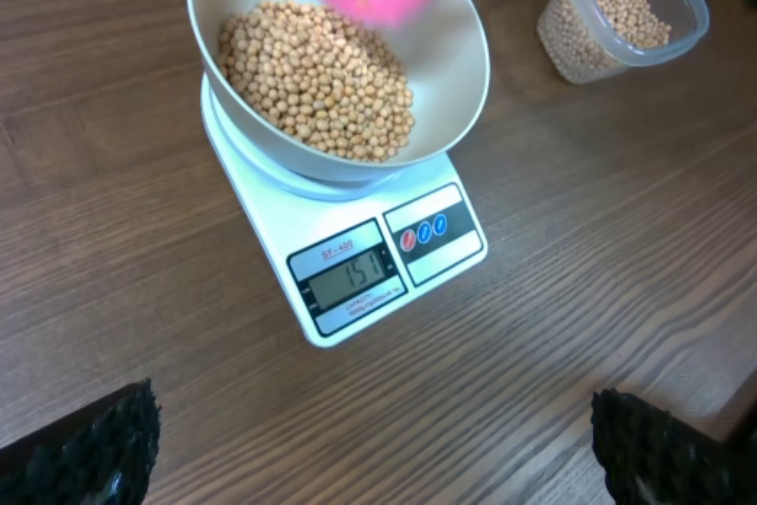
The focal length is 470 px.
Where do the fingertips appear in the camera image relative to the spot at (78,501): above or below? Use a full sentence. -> In the camera image, the fingertips are above the spot at (78,501).
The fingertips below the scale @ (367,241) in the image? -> Yes.
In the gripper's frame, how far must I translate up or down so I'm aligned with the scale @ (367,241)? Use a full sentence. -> The gripper's vertical error to the scale @ (367,241), expressed in its own frame, is 6.1 cm down.
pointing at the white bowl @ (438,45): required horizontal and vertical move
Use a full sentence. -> For a straight-on approach to the white bowl, shift the end effector 3.4 cm to the right and 5.4 cm up.
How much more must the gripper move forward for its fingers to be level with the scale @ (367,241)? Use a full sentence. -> The remaining forward travel before the fingers are even with the scale is 20.6 cm.
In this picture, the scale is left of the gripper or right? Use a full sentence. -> From the hand's current position, the scale is to the left.
